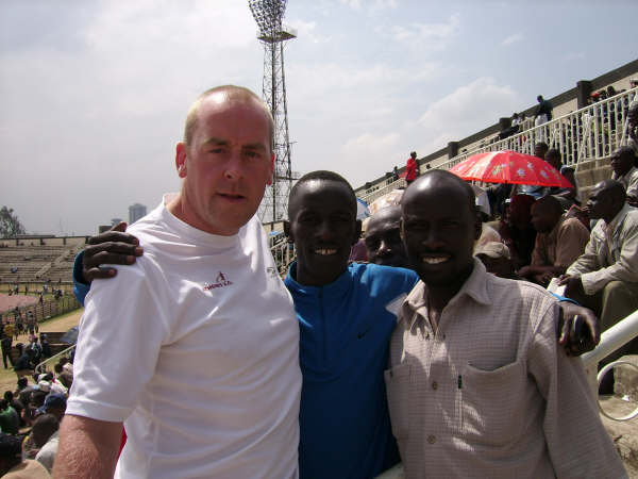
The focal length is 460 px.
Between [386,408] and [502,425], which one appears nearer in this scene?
[502,425]

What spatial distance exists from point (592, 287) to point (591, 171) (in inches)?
227

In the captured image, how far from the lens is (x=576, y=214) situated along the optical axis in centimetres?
666

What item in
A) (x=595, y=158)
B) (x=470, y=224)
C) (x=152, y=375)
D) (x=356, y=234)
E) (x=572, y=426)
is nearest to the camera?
(x=152, y=375)

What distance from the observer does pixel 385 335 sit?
6.51ft

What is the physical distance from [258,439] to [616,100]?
10175 mm

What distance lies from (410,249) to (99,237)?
118 centimetres

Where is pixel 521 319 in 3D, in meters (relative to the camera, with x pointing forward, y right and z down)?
(1.69, 0.74, 0.29)

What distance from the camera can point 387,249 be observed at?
11.5 feet

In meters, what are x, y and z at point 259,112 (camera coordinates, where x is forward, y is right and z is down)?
(1.69, -0.22, -0.47)

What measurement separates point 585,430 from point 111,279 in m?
1.64

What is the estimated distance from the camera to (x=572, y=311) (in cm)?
161

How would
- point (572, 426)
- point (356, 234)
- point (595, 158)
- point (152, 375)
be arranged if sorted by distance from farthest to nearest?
1. point (595, 158)
2. point (356, 234)
3. point (572, 426)
4. point (152, 375)

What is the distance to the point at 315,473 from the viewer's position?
1800 mm

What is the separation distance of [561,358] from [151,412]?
139cm

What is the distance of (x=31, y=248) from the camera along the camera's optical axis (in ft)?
201

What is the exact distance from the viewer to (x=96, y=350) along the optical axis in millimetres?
1241

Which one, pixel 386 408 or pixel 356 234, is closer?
pixel 386 408

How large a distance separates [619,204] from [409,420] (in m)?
3.93

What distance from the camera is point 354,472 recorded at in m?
1.79

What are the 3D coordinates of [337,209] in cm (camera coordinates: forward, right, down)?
(209, 8, -14)

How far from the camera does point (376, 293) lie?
6.82 feet
